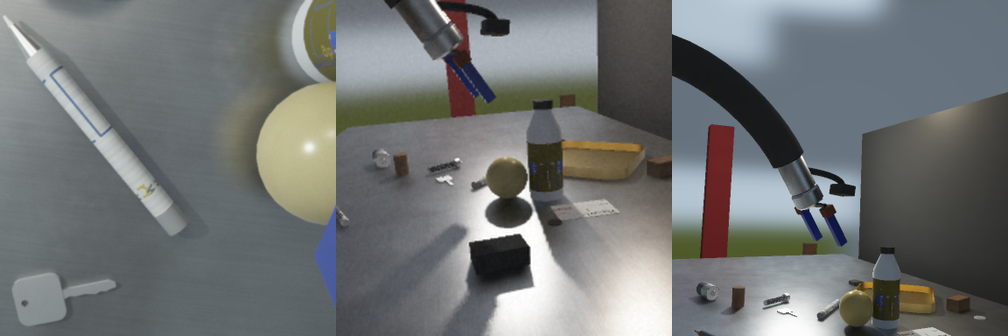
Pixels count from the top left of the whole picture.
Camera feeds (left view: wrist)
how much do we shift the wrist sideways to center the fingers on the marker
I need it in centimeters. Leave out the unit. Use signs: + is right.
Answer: -0.9
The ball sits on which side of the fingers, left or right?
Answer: right
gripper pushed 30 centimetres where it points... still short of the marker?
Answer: No.
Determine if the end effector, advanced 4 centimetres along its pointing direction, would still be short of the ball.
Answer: Yes.
